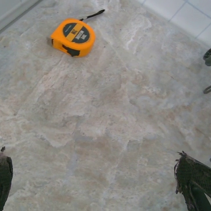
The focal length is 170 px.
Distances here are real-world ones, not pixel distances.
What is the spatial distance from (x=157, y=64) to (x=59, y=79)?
0.18 metres

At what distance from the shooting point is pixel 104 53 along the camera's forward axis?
0.28 meters

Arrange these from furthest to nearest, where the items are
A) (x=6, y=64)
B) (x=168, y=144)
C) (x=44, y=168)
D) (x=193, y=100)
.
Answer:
1. (x=193, y=100)
2. (x=168, y=144)
3. (x=6, y=64)
4. (x=44, y=168)

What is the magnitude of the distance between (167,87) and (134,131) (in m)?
0.11

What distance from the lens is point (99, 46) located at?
0.941 feet

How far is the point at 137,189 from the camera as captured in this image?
0.21 meters

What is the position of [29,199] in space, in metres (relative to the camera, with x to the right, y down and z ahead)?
(-0.077, 0.095, 0.168)

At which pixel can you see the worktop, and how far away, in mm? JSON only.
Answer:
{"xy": [97, 110], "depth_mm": 236}

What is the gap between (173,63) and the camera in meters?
0.33

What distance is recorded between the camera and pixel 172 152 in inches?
9.78

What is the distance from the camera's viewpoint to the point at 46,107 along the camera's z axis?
0.698 feet

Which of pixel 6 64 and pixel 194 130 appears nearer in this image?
pixel 6 64

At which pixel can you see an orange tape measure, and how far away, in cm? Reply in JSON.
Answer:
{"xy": [73, 37], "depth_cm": 24.9}

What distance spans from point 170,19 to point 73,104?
0.33 m

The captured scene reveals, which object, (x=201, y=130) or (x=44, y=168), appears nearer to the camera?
(x=44, y=168)

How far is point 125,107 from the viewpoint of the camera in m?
0.25

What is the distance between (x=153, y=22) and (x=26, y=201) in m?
0.38

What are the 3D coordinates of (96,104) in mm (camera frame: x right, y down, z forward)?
(-13, -1, 239)

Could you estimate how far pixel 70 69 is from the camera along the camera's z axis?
249 mm
